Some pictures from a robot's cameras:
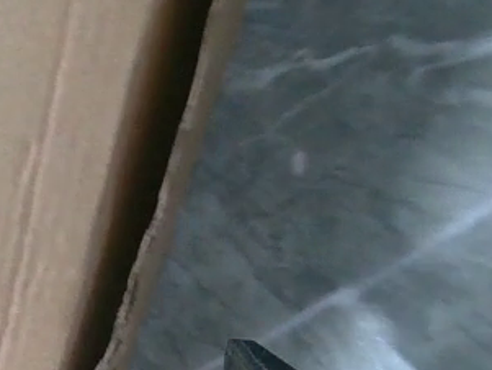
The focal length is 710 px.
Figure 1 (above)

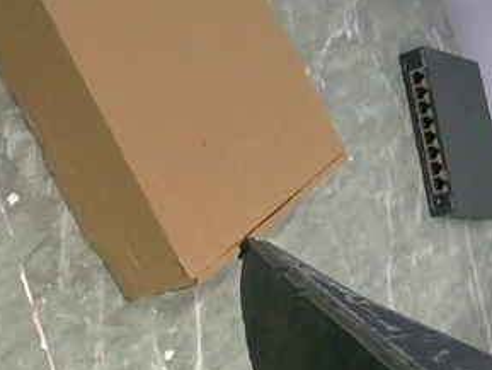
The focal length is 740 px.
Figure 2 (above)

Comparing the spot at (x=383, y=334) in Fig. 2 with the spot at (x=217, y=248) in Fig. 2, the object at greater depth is the spot at (x=217, y=248) in Fig. 2.
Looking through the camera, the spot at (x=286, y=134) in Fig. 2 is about 50.4 cm away.
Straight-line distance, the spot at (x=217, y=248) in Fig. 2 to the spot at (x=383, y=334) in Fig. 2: 33.3 cm.
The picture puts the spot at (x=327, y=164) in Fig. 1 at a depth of 17.8 cm.
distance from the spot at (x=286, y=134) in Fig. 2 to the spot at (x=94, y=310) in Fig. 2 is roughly 17.2 cm
